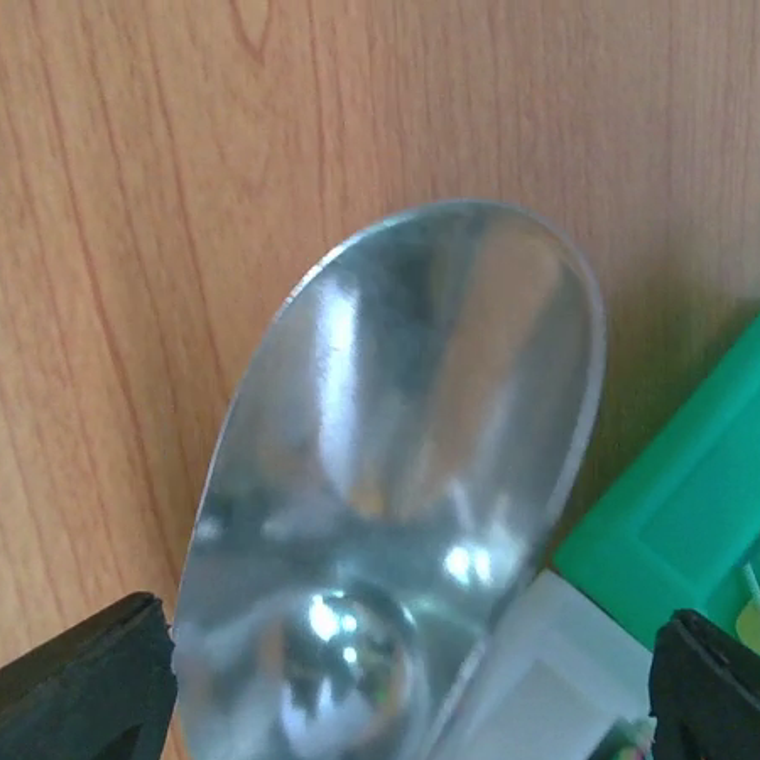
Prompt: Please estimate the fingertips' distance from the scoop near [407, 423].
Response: The distance from the fingertips to the scoop near [407, 423] is 5 cm.

